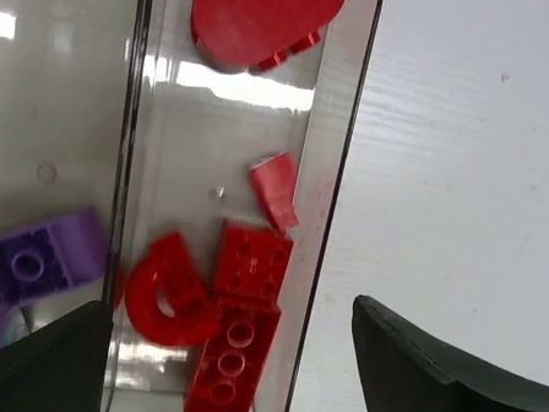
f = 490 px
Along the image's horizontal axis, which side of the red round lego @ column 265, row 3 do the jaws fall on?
left
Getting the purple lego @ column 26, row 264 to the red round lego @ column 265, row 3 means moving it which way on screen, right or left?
right
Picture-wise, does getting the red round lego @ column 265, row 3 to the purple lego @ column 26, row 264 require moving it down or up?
down
